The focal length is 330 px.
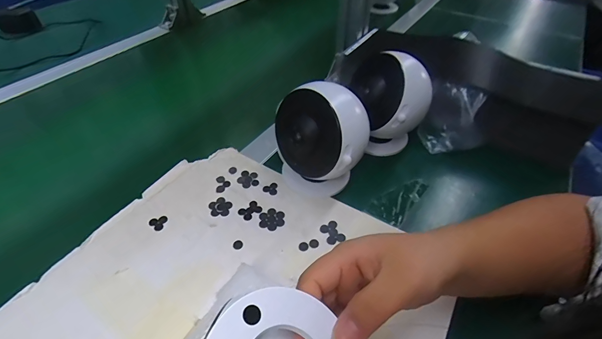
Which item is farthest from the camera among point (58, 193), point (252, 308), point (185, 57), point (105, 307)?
point (58, 193)

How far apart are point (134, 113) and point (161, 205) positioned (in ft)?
2.717

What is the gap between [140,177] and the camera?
1.130 metres

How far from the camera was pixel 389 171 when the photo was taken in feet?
1.443

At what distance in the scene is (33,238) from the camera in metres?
1.005

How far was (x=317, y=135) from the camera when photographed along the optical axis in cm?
34.2

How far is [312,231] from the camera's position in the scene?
360 millimetres

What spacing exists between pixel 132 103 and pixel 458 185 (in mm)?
1019

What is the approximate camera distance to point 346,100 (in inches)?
13.85

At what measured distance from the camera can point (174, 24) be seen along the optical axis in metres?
0.760

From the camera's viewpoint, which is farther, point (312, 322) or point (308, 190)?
point (308, 190)

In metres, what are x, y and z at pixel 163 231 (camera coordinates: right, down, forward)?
(-0.150, 0.068, 0.359)

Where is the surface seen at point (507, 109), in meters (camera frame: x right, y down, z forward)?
(0.264, -0.077, 0.417)

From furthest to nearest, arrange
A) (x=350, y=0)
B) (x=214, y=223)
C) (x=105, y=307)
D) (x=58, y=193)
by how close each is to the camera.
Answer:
(x=58, y=193), (x=350, y=0), (x=214, y=223), (x=105, y=307)

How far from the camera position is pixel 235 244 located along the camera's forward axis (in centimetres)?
34.8

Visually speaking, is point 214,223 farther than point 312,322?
Yes

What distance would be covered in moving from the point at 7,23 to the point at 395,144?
88.0cm

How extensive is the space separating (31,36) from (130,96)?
0.324 metres

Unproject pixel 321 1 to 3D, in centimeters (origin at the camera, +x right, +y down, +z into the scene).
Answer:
(8.1, -66.2, 128.6)

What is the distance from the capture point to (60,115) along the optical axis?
1.010m

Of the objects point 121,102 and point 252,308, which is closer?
point 252,308

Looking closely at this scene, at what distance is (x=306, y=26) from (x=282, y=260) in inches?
50.52
